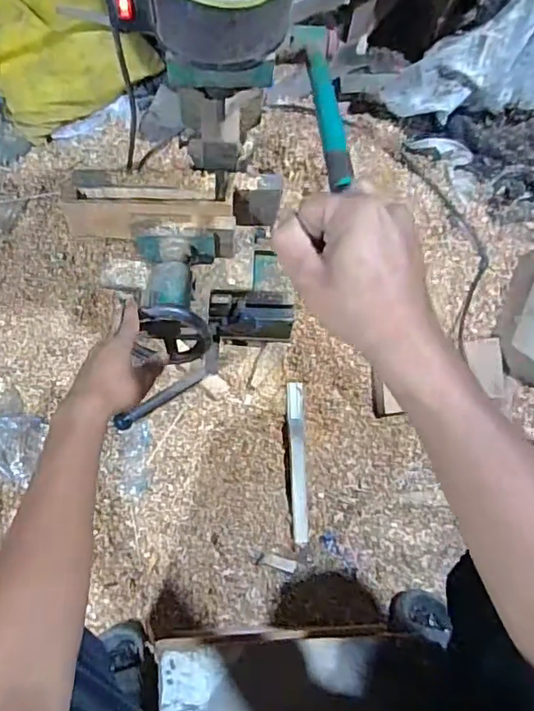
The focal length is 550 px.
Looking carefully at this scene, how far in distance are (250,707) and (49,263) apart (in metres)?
0.75

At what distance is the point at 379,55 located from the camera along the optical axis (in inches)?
49.77

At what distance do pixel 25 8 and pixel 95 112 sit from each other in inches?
8.76

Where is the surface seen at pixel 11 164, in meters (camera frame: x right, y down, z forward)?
(-0.510, -0.379, 1.065)

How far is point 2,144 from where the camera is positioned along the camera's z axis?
1.08 meters

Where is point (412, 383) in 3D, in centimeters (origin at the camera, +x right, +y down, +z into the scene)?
(8.2, 1.7, 32.6)

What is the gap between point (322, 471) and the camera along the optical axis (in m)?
0.90

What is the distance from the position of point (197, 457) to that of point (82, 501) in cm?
46.1

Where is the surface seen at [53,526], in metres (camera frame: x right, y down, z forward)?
(-0.161, 0.129, 0.395)

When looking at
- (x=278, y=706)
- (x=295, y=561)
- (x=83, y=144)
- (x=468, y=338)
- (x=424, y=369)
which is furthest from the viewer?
(x=83, y=144)

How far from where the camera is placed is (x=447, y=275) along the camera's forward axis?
997 millimetres

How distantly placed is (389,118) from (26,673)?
102.6 cm

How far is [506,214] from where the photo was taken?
107.8cm

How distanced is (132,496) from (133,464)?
5.2 centimetres

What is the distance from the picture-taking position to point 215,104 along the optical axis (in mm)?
597

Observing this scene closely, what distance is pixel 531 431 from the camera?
3.205ft

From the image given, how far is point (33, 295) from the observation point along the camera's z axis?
92.6cm

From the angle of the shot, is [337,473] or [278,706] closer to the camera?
[278,706]

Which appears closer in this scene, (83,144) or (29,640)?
(29,640)

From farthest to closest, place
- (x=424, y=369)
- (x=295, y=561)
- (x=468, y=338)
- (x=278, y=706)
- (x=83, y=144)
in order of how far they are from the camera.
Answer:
1. (x=83, y=144)
2. (x=468, y=338)
3. (x=295, y=561)
4. (x=278, y=706)
5. (x=424, y=369)

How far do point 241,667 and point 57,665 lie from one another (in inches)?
13.43

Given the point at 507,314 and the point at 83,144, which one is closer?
the point at 507,314

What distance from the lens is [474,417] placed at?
1.059ft
